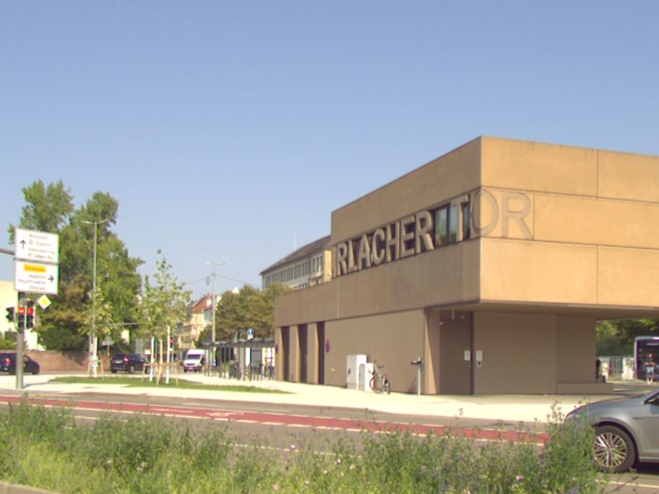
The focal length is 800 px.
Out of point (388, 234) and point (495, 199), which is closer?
point (495, 199)

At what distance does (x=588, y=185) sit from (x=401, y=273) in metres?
6.80

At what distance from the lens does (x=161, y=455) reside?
26.7 feet

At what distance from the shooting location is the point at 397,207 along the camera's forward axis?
28.8 m

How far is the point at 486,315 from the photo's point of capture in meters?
27.0

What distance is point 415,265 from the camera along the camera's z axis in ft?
88.8

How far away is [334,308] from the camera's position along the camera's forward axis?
113 feet

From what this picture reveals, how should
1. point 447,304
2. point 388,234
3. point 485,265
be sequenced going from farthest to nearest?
point 388,234 → point 447,304 → point 485,265

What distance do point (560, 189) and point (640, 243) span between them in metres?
3.20

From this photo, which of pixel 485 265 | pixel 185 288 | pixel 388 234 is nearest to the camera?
pixel 485 265

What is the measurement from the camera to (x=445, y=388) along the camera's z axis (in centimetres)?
2633

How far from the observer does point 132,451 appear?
25.1ft

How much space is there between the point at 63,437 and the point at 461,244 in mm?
16902

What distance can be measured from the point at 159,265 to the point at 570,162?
18.0m

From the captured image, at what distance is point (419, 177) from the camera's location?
27.2 m

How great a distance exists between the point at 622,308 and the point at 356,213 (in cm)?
1166

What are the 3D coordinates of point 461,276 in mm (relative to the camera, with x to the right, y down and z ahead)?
(3964, 882, 23960)

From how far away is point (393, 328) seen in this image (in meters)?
28.5

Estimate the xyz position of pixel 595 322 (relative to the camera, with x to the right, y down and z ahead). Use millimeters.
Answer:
(9632, 2688, 28995)

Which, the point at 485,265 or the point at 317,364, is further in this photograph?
the point at 317,364

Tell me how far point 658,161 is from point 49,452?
22.2m

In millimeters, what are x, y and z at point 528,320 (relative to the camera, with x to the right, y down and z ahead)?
(6850, 2466, 27530)
